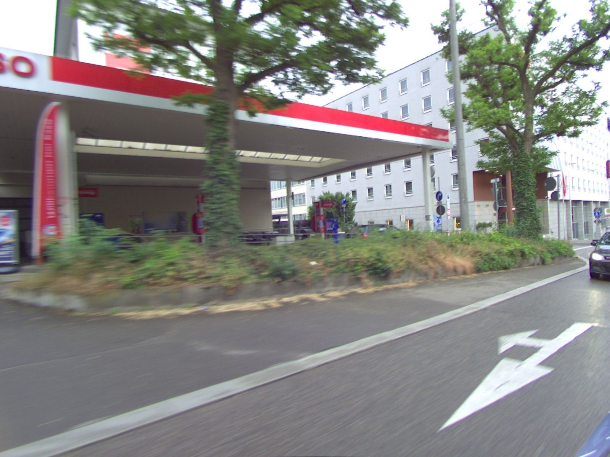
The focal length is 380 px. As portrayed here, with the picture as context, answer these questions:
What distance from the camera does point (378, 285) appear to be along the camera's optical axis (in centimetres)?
906

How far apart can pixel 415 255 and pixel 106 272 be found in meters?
7.19

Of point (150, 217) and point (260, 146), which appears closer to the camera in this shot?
point (260, 146)

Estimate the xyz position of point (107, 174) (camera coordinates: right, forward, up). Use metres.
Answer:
(-12.17, 23.81, 3.24)

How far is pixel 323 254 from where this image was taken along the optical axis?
898cm

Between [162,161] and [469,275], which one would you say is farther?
[162,161]

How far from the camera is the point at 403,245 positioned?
36.3 feet

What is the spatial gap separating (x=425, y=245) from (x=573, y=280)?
4.07 metres

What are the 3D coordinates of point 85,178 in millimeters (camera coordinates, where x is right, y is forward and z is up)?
(-13300, 23451, 2947)

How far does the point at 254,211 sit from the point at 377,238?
20.5m

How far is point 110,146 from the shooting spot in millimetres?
18977

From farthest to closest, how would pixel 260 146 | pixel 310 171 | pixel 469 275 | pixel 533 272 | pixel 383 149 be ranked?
1. pixel 310 171
2. pixel 383 149
3. pixel 260 146
4. pixel 533 272
5. pixel 469 275

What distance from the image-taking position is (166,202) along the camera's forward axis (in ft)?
85.4

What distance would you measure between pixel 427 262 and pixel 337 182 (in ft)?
141

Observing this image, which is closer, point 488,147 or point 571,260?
point 571,260

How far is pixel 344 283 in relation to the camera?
335 inches

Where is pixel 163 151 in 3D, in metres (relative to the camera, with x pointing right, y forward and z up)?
(-7.43, 20.20, 3.93)

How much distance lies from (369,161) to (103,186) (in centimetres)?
1688

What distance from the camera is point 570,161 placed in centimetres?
4535

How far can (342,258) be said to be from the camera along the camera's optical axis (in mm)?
8527

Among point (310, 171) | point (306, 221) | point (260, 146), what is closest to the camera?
point (260, 146)

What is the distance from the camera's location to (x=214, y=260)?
737 centimetres

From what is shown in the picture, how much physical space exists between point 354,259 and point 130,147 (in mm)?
15382
